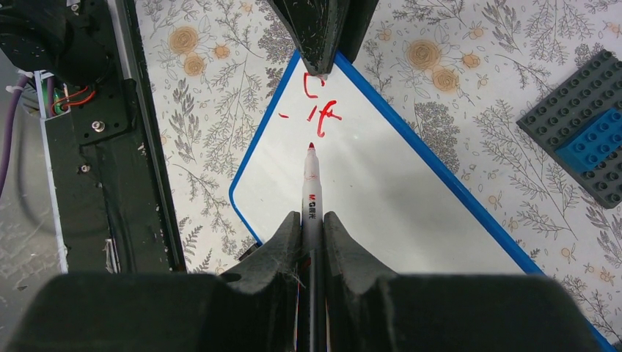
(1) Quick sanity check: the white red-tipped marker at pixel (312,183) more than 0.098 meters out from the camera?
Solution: yes
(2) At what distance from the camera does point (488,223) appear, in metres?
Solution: 0.164
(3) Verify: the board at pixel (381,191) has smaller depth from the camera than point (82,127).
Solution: yes
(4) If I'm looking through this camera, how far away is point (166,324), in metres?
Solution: 0.031
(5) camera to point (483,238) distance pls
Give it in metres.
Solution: 0.169
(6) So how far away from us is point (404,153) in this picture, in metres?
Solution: 0.180
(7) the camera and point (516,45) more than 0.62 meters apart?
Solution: no
